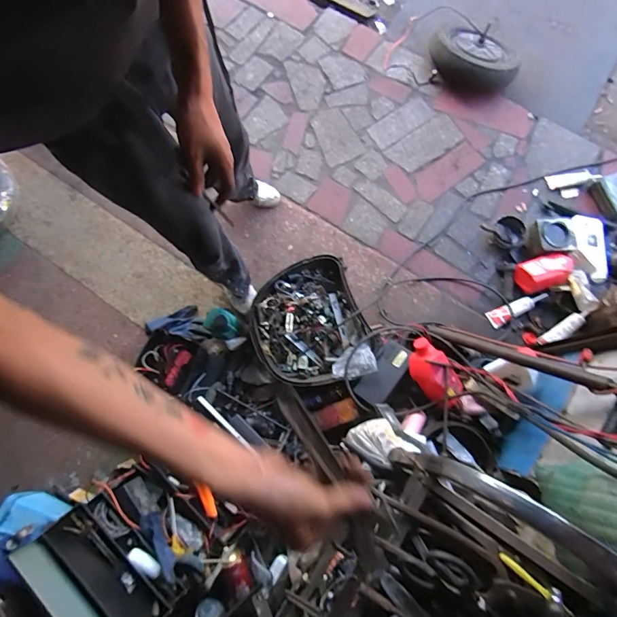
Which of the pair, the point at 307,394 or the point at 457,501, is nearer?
the point at 457,501

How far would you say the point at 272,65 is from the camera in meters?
1.758

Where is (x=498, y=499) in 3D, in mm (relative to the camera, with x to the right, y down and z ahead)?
(228, 229, 460)

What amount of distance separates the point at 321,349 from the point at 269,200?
0.637m

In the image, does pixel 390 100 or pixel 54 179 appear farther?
pixel 390 100

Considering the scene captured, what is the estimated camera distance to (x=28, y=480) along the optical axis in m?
1.221

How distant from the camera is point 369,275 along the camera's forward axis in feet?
4.712

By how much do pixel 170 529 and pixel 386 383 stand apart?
75.0 cm

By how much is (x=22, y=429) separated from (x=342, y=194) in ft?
4.599

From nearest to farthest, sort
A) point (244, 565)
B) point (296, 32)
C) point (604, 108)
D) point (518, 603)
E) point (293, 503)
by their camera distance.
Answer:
point (293, 503) < point (518, 603) < point (244, 565) < point (296, 32) < point (604, 108)

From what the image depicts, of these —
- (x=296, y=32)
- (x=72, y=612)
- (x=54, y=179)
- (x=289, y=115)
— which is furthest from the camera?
(x=296, y=32)

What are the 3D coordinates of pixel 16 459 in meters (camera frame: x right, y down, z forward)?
(-0.933, 0.481, 1.227)

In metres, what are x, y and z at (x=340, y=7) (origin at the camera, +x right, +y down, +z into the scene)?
(0.168, -1.606, 2.045)

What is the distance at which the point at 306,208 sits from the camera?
1.507 m

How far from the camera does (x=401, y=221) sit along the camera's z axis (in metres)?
1.496

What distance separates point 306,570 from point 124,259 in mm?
1176

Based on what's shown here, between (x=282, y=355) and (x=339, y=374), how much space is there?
208 millimetres

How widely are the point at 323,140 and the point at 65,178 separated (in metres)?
1.030

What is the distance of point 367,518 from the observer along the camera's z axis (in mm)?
376

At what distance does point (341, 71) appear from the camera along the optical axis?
179.3 cm

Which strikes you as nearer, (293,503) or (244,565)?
(293,503)

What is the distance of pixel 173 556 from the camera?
1028 millimetres

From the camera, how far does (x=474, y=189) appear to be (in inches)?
63.72
